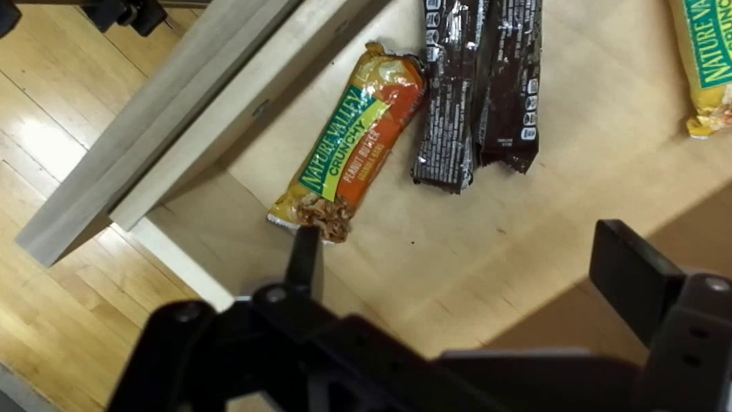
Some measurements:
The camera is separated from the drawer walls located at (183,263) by twenty-five centimetres.
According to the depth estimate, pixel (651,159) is twenty-nine centimetres from the camera.
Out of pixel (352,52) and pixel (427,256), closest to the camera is pixel (352,52).
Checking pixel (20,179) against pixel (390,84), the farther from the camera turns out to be pixel (20,179).
